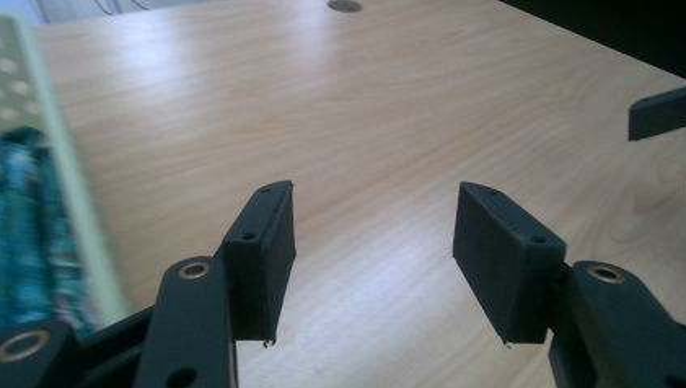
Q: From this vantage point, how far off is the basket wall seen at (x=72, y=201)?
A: 0.113 meters
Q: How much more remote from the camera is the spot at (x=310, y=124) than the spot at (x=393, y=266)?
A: 0.087 meters
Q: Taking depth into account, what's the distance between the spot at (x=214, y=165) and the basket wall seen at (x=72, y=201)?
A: 0.145 meters
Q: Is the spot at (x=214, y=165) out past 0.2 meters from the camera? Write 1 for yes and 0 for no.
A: 1
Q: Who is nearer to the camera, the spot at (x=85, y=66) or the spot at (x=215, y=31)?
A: the spot at (x=85, y=66)
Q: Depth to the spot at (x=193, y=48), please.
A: 0.372 meters
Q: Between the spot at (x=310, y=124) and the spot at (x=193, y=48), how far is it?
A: 0.178 meters
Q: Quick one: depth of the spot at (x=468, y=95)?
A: 0.355 meters
